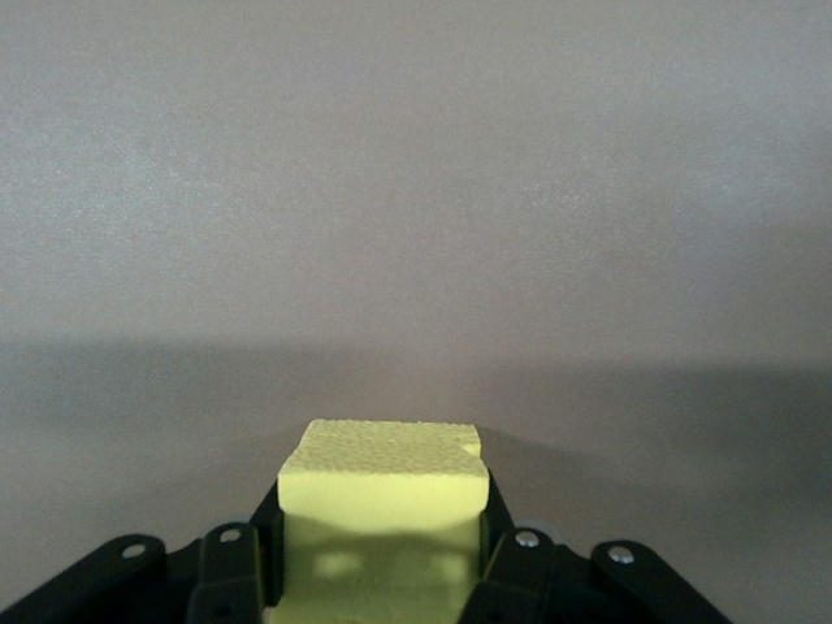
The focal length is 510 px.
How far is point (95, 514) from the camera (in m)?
0.185
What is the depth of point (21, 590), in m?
0.187
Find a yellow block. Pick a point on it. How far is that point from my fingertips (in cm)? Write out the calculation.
Where the fingertips would meet: at (388, 508), depth ≈ 16.4 cm
Yellow block: at (382, 499), depth ≈ 12.4 cm
Ahead = object depth - fingertip depth = 12.4 - 16.4 = -4.0 cm
Right of the fingertips ≈ 0.1 cm
Down from the fingertips ≈ -1.7 cm
Distance = √(ahead² + right² + down²) = √((-4.0)² + 0.1² + (-1.7)²) = 4.3 cm
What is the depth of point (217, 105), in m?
0.175
